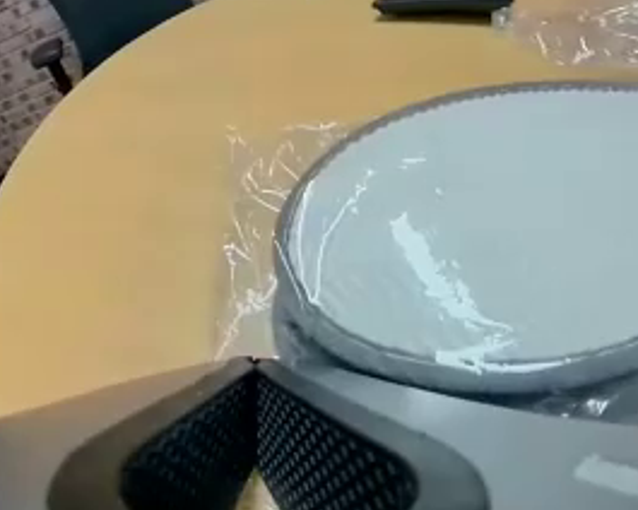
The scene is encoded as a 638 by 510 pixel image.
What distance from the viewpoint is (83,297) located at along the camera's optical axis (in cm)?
14.5

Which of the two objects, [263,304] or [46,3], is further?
[46,3]

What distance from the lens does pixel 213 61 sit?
299 millimetres

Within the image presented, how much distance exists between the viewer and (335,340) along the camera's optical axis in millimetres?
115

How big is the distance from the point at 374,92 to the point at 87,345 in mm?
216

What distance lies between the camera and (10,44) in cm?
102.8

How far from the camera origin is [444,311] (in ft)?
0.377

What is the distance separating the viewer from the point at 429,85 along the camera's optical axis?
0.721ft

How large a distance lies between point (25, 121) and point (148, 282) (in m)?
1.871

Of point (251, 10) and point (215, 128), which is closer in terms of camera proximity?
point (215, 128)

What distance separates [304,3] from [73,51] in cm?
141.6

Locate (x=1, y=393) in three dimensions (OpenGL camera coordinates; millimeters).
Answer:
(-128, -65, -115)

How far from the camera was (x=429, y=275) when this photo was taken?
11.8 cm

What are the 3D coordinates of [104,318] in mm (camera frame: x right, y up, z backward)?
(-89, -30, -137)

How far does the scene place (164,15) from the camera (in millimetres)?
945

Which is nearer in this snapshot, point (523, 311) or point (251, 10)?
point (523, 311)

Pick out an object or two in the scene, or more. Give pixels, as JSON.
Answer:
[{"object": "slipper", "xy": [569, 224]}]

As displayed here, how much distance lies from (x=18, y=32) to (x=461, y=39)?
173.9 centimetres
